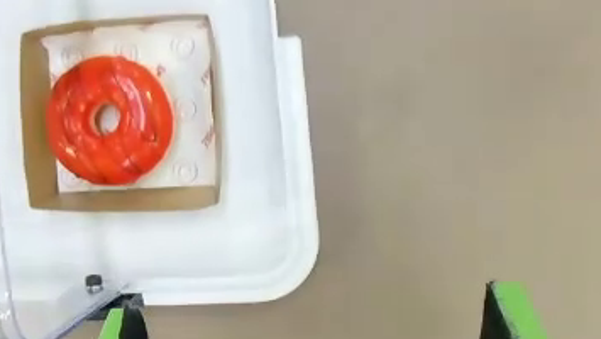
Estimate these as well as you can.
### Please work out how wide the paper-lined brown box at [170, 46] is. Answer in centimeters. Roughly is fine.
14cm

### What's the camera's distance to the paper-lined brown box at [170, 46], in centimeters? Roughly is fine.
43cm

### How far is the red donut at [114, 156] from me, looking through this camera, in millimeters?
409mm

